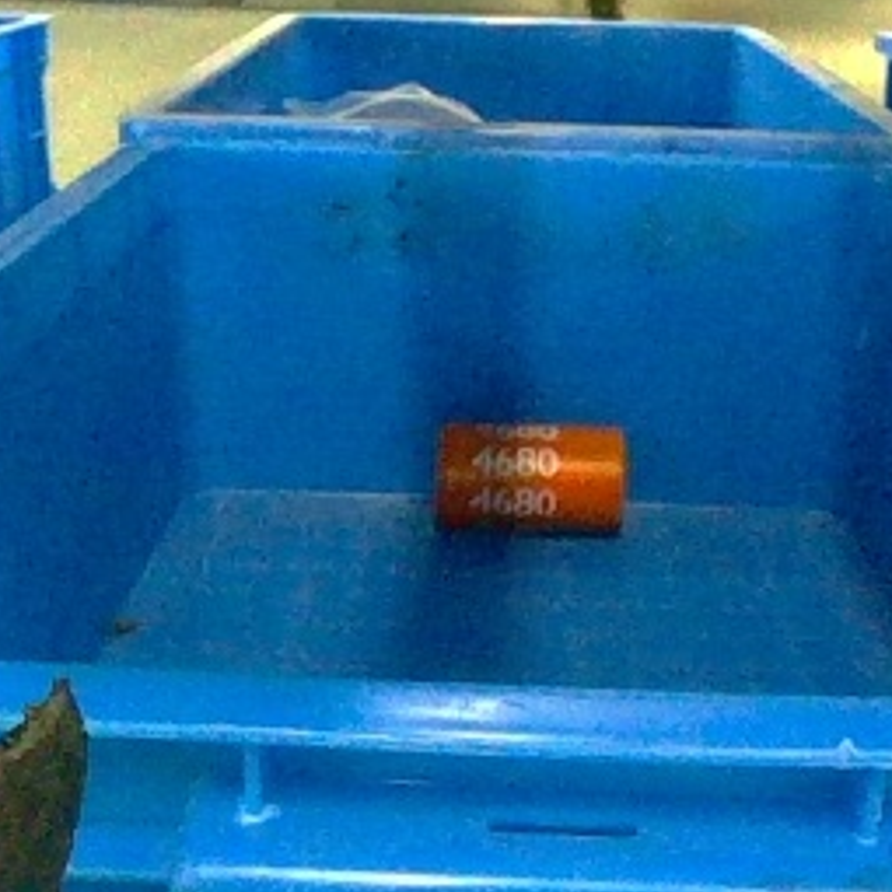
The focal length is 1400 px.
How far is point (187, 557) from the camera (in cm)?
56.5
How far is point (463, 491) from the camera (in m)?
0.576
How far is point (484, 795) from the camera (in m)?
0.189
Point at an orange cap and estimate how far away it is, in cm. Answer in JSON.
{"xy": [533, 477], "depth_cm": 57.4}
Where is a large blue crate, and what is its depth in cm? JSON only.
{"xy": [736, 872], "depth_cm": 18.4}
